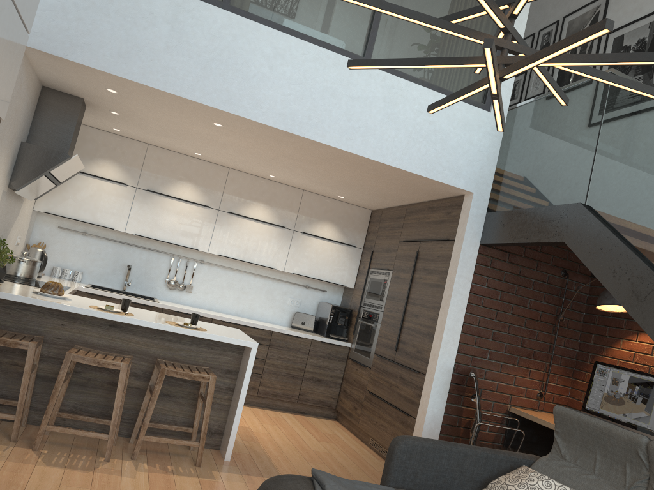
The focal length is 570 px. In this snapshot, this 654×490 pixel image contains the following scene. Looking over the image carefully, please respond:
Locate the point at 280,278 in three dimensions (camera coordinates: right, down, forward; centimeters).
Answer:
(-54, 39, 661)

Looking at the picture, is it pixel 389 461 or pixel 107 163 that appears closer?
pixel 389 461

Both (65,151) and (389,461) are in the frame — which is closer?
(389,461)

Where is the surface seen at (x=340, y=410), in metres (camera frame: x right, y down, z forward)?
(0.15, 1.77, 6.06)

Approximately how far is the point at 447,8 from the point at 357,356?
3483 mm

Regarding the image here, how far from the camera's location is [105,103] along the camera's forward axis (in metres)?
4.58

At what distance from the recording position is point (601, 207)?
3.61 m

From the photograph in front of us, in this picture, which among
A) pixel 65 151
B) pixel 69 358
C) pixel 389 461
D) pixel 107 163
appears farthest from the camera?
pixel 107 163

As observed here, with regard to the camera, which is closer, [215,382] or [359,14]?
[215,382]

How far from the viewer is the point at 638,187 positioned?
3374 millimetres

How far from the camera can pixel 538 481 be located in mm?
2940

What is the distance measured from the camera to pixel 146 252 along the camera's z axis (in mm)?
6122

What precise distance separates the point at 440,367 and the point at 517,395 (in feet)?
2.62

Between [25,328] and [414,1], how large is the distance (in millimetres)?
3795

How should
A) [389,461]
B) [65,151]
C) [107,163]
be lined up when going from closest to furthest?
[389,461], [65,151], [107,163]

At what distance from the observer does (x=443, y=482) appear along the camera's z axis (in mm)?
3080

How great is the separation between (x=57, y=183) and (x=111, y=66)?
1.62m

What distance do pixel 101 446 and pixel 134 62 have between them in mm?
2558

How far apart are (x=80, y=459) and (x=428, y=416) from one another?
2554mm

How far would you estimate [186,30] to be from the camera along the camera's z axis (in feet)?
12.9

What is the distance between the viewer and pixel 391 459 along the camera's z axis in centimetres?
301

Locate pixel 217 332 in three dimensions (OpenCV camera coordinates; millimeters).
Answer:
(-809, 644, 4183)

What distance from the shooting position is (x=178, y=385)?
162 inches
